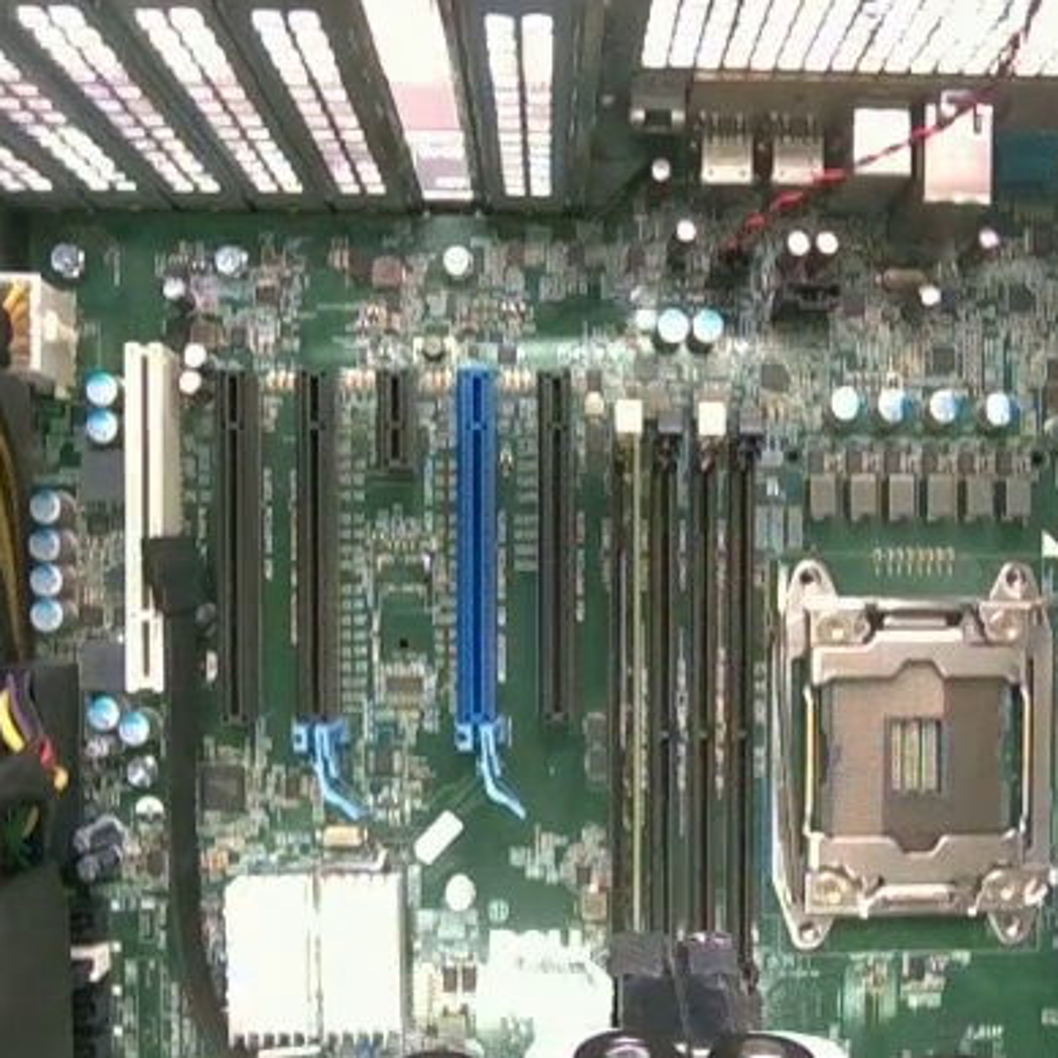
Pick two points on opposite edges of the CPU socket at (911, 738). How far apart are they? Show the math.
True size ≈ 8.4 cm
Edge pixels: (911, 599), (911, 915)
Size in pixels = 915 - 599 = 316 px
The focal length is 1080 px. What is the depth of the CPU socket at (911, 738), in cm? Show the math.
Depth = focal length * true size / size in pixels = 1080 * 8.4 / 316 = 28.7 cm
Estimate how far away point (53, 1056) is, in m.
0.246
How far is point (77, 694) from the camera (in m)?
0.275
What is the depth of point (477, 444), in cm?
27.2
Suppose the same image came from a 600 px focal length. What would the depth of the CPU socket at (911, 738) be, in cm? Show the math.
Depth = focal length * true size / size in pixels = 600 * 8.4 / 316 = 15.9 cm
